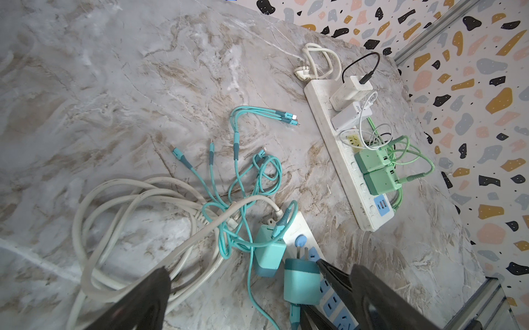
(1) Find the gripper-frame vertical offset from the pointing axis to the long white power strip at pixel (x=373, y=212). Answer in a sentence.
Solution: Move 131 mm down.
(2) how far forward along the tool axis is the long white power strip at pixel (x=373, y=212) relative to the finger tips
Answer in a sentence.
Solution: It's 211 mm.
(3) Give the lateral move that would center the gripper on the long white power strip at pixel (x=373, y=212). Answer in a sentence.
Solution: It comes to 209 mm right.
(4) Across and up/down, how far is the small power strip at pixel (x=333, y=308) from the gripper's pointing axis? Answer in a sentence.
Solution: It's 99 mm right and 184 mm down in the gripper's frame.
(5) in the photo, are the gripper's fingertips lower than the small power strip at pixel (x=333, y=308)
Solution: No.
